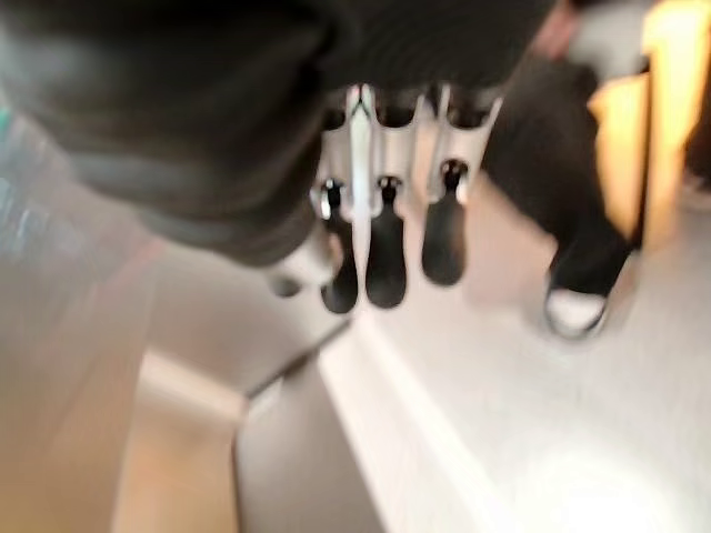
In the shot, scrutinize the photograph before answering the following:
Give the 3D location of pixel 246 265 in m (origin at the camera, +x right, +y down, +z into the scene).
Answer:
(-0.026, -0.005, 0.099)

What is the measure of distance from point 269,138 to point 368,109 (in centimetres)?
5.5

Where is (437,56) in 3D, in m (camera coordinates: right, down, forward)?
(0.018, -0.042, 0.064)

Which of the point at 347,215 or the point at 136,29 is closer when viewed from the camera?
the point at 136,29

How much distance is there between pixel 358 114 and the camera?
0.109 m

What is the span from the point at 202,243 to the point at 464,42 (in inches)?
2.65

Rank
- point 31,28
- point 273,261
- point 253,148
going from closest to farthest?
point 31,28 < point 253,148 < point 273,261

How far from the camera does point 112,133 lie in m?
0.055

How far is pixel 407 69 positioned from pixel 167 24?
41 mm

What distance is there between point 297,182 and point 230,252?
0.026 m

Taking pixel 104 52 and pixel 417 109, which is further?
pixel 417 109

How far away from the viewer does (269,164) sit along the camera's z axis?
0.223 ft

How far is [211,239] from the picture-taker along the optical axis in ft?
0.273

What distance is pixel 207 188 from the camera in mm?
67

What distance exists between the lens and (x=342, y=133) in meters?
0.110

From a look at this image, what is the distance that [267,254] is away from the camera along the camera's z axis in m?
0.097

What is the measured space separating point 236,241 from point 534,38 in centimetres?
7.2

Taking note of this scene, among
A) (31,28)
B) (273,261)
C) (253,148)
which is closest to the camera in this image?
(31,28)

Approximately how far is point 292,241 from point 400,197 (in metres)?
0.054

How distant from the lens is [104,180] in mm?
64

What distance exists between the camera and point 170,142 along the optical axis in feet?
0.190

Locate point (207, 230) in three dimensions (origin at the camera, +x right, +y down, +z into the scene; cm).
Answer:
(-3.0, -1.2, 7.9)

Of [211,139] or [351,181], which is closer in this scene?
[211,139]
